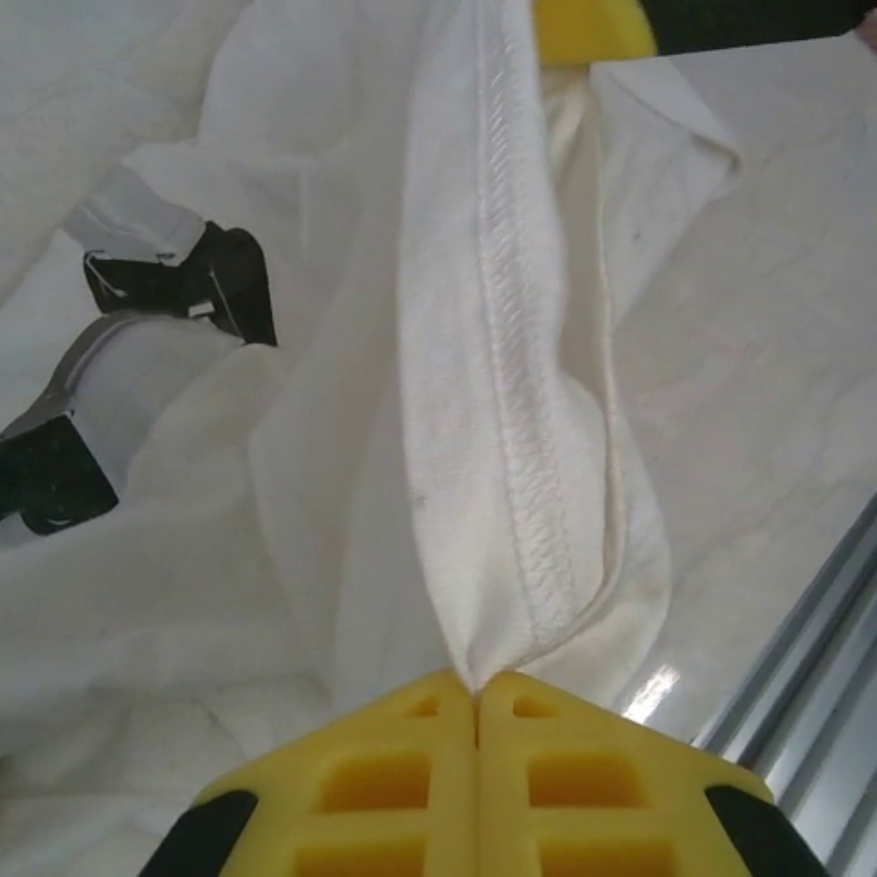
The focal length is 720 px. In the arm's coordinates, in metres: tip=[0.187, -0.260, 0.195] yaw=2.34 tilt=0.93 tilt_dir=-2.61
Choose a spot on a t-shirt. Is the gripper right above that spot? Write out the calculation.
T-shirt: pixel (503, 329)
Where the gripper would land: (322, 752)
Error right in the picture ≈ 0.000 m
Error up in the picture ≈ 0.049 m
Picture right, in the arm's axes = (cos(yaw), sin(yaw)) = (cos(2.34), sin(2.34)) = (-0.696, 0.718)
Picture up, in the arm's axes = (-sin(yaw), cos(yaw)) = (-0.718, -0.696)
Move = error right * picture right + error up * picture up = 0.000 * (-0.696, 0.718) + 0.049 * (-0.718, -0.696) = (-0.035, -0.034) m
Target = tip + move = (0.187, -0.260) + (-0.035, -0.034) = (0.152, -0.294) m
Length of the move = sqrt((-0.035)^2 + (-0.034)^2) = 0.049 m
Lined up (within 0.02 m)? 0.049 >= 0.02, so no
